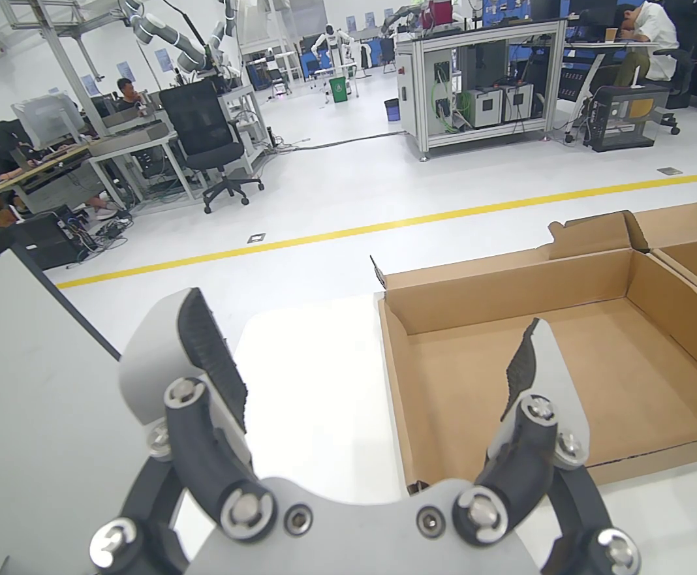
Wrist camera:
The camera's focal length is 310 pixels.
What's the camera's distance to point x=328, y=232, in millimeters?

Point x=328, y=232 sits about 2200 millimeters away.

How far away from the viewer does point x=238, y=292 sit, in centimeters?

The depth is 186.3 centimeters.

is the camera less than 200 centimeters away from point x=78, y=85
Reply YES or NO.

NO.

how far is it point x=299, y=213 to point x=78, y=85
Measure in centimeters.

About 279.7 centimeters apart.

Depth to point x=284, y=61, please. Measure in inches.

233.1 inches or so.

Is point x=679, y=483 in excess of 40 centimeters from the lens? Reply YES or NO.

NO.

